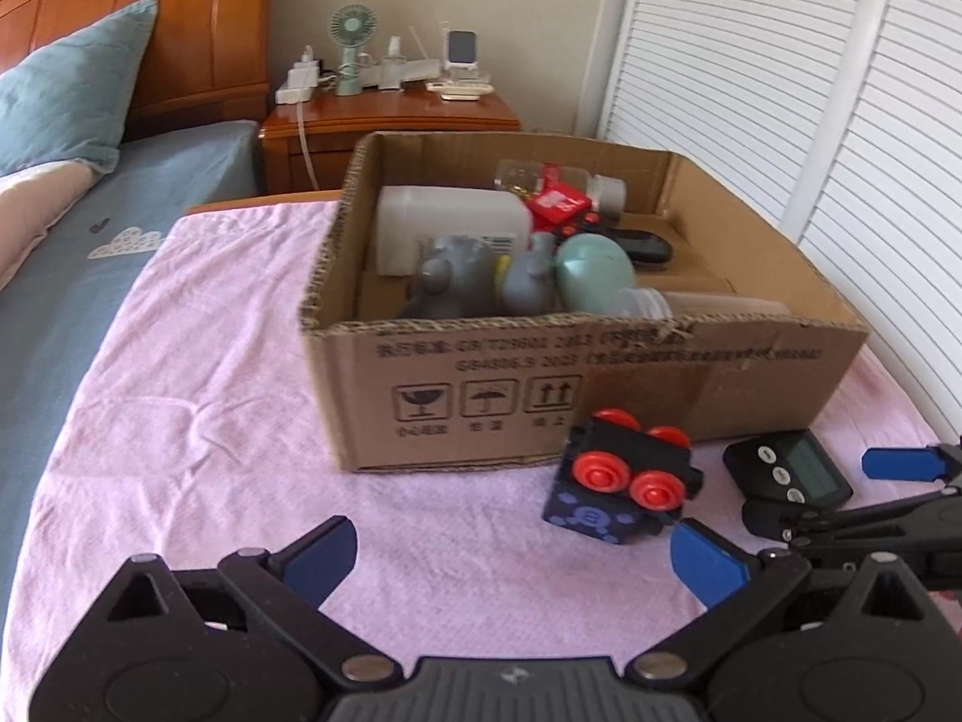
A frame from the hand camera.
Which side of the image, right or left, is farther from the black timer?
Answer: Left
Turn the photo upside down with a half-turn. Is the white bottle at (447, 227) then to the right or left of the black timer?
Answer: Right
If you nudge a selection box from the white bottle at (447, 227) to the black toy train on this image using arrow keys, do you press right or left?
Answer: Right
